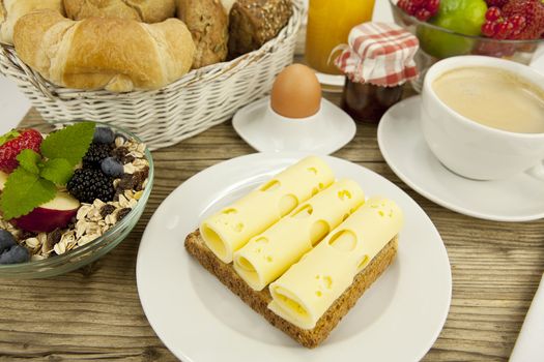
Prompt: Let me know the length of the white saucer at [294, 129]. Give it in m.
Response: Approximately 0.098 m

Prompt: Is the breadth of the jam jar at [376, 68] smaller than 0.05 m? Return a boolean.
Response: False

Prompt: Sanity check: how long is the bread roll at [105, 52] really? Give it in m.
Response: Approximately 0.121 m

Prompt: From this photo, how wide is the rolled cheese slice at [334, 263]? Give it in m.
Response: Approximately 0.029 m

Prompt: Which one's further back, the cheese with holes at [264, 207] or the jam jar at [376, 68]?
Response: The jam jar

Prompt: depth of the bread roll at [105, 52]
Give it in m.
Response: Approximately 0.431 m

Prompt: Out of the white saucer at [294, 129] and the slice of brown bread at [266, 297], which is closer in?
Response: The slice of brown bread

